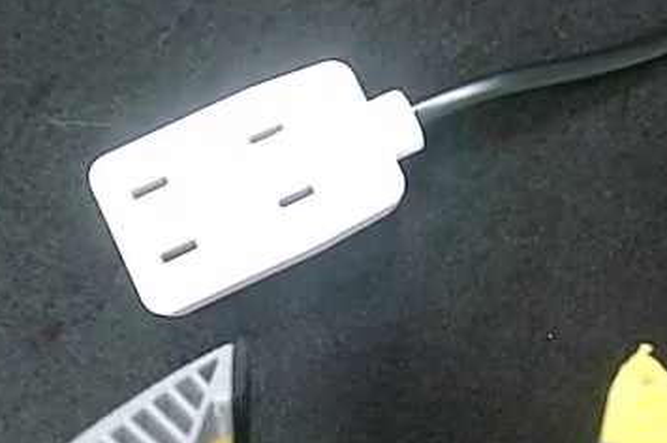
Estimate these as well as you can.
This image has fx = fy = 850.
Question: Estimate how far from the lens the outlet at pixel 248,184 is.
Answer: 143mm

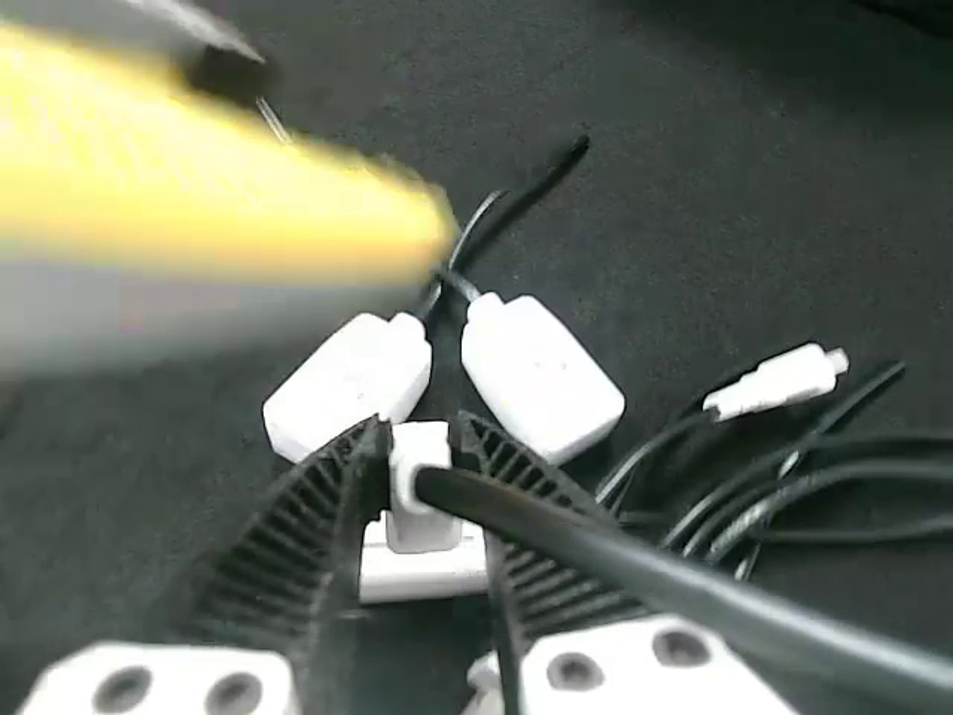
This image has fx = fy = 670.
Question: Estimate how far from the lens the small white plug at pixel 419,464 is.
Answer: 120mm

